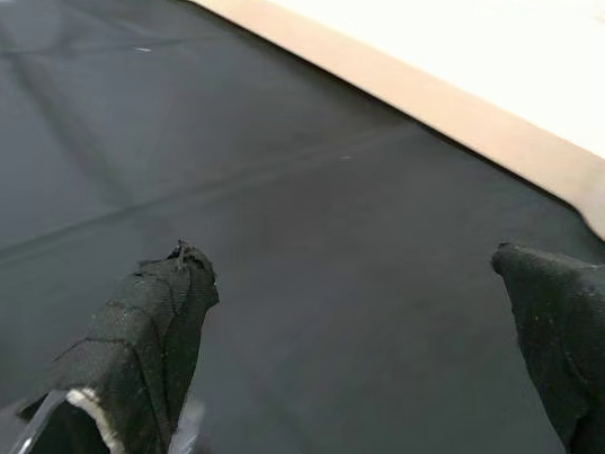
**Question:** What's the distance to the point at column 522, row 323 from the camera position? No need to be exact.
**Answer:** 0.09 m.

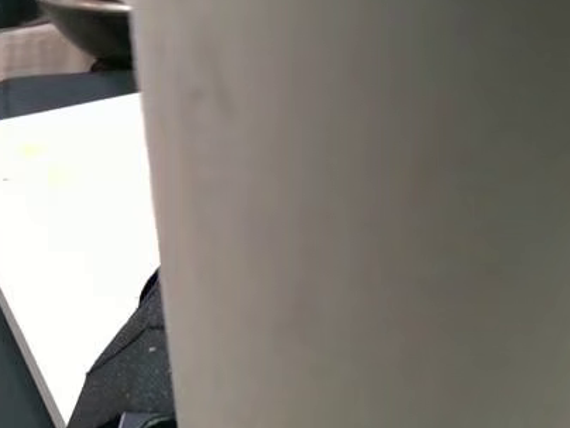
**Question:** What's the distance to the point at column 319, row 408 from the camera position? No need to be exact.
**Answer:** 0.06 m.

